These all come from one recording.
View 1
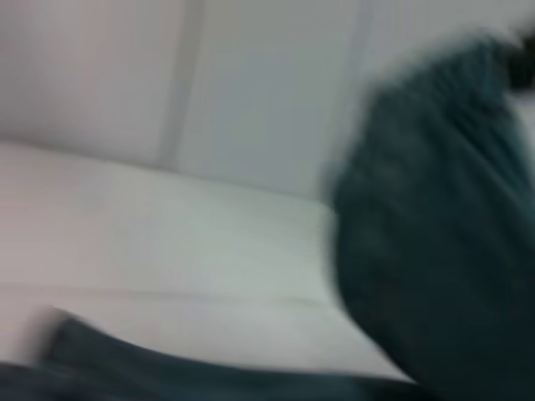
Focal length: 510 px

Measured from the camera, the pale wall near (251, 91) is 42 inches away.
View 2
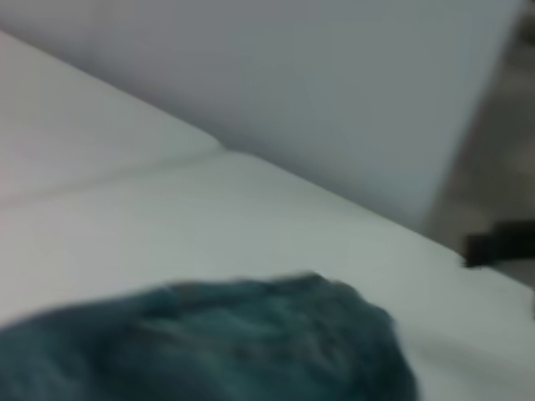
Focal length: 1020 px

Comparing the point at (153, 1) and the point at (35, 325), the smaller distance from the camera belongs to the point at (35, 325).
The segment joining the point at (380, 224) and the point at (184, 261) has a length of 10 inches.
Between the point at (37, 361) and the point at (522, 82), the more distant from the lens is the point at (522, 82).
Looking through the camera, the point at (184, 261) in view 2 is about 27 inches away.
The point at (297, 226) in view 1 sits 33 inches from the camera.
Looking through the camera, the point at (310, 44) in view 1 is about 43 inches away.
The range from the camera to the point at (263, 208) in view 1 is 36 inches.
